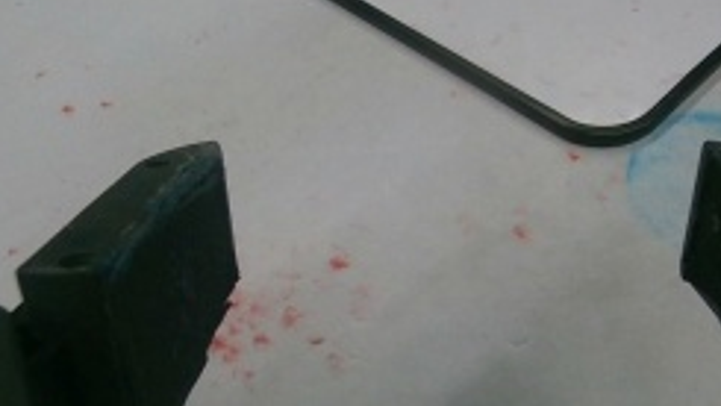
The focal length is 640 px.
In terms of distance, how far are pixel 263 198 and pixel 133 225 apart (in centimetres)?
9.3

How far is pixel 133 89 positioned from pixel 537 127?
0.128 meters

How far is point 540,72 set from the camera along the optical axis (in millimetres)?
185

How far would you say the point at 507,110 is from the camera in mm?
182

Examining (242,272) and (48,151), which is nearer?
(242,272)

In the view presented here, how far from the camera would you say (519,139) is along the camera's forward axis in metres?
0.174

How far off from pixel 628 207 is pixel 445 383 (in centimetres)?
6.5

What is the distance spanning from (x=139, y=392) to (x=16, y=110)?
0.549ft

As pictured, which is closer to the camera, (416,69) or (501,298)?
(501,298)

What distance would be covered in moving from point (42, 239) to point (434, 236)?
0.105 m

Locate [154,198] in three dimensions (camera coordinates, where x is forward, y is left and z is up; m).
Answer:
(0.091, 0.028, 0.001)

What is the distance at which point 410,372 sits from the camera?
0.139 m

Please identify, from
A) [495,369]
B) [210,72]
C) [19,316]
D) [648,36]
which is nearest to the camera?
[19,316]

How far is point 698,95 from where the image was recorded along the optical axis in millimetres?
173

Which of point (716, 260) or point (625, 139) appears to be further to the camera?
point (625, 139)

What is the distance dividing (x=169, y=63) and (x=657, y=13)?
15.8 cm

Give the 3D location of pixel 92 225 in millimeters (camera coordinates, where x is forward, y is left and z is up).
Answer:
(86, 34, -3)

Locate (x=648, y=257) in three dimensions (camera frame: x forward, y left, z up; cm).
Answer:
(14.6, -6.9, -1.3)

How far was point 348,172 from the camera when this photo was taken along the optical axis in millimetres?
177

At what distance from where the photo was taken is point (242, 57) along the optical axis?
21.5 centimetres

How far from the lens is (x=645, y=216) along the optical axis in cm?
15.2

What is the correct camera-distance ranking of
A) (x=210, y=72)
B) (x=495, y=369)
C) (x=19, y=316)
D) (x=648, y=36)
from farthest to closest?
(x=210, y=72) → (x=648, y=36) → (x=495, y=369) → (x=19, y=316)

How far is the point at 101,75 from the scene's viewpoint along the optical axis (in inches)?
8.72
